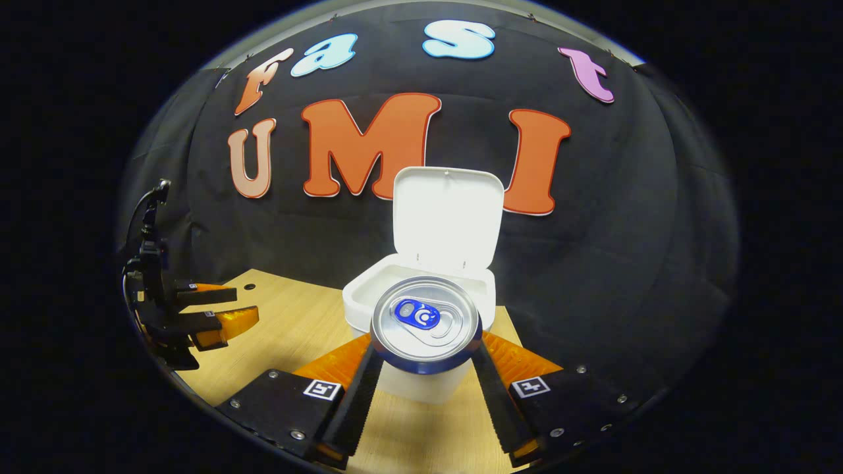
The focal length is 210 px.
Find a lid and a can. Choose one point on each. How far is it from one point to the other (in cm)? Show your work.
Lid: at (446, 198), depth ≈ 34.9 cm
Can: at (425, 318), depth ≈ 10.3 cm
Offset across the image ≈ 13.4 cm
Depth offset = 34.9 − 10.3 = 24.6 cm
Total distance = √(offset across the image² + depth offset²) = √(13.4² + 24.6²) = 28.0 cm
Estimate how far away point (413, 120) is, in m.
0.402
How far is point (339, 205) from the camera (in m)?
0.526
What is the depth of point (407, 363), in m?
0.092
